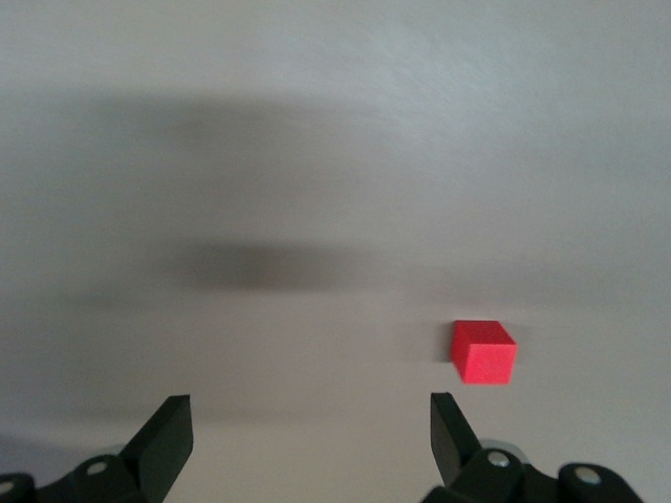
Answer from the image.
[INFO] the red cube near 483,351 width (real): 48 mm
